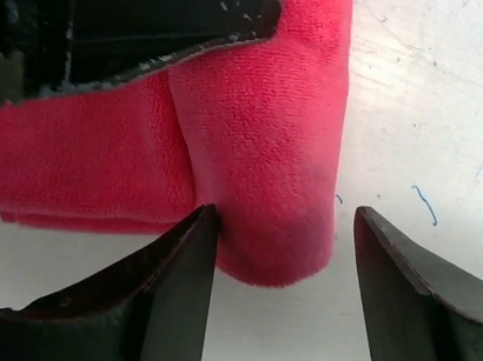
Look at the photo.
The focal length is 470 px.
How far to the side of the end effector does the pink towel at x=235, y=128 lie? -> Left by 1.5 centimetres.
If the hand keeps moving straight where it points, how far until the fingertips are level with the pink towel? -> 1.6 centimetres.
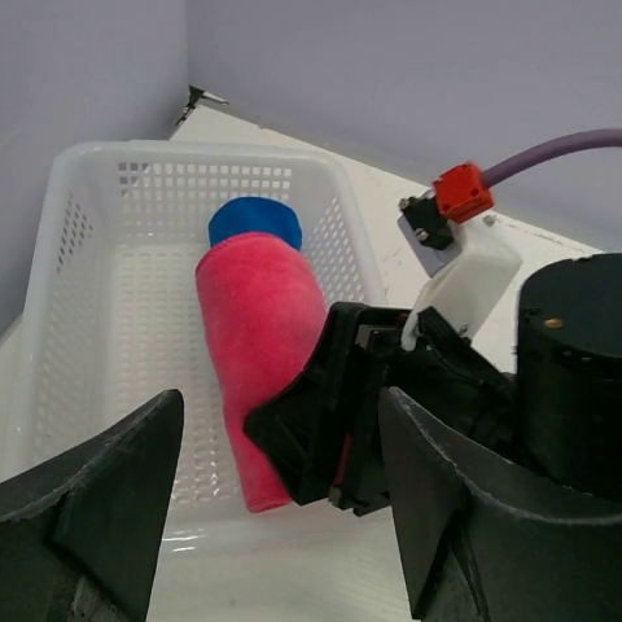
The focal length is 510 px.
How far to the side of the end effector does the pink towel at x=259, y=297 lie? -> Left by 2.2 centimetres.
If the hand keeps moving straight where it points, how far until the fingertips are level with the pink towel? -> 13.5 centimetres.
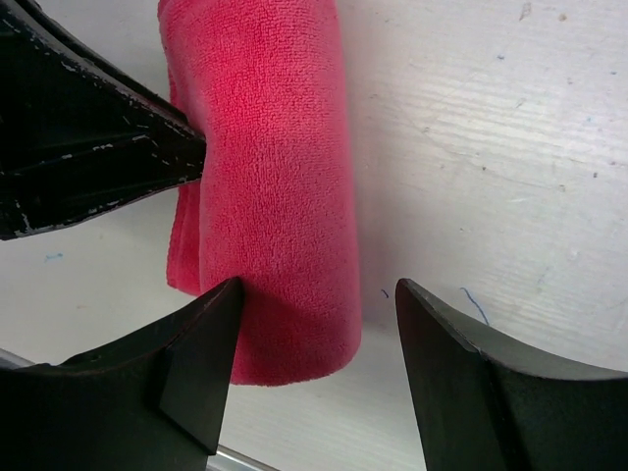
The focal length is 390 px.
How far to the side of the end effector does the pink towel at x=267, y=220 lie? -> Left by 1.9 centimetres.
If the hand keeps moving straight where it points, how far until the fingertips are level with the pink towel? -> 1.5 centimetres.
